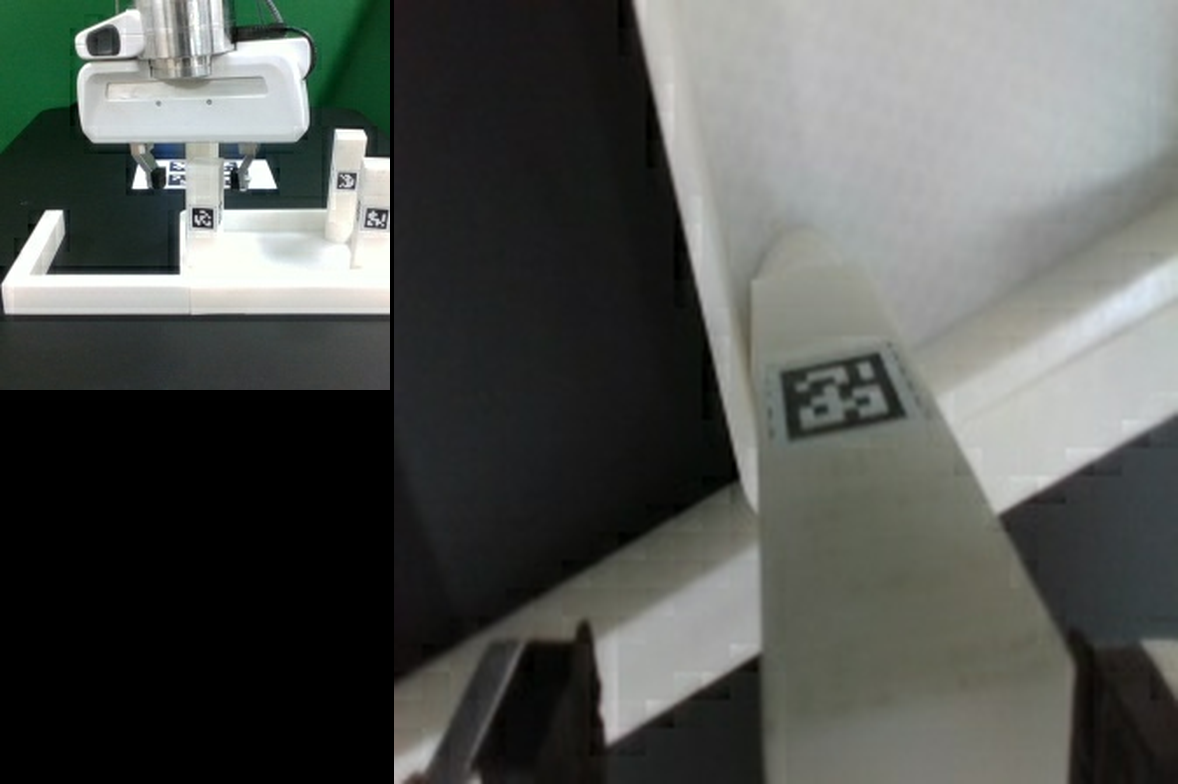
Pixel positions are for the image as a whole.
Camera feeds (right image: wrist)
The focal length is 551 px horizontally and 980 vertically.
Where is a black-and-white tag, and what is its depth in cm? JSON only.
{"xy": [840, 390], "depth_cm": 10.1}
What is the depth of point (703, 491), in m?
0.191
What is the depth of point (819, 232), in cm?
17.4
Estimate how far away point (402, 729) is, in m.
0.176
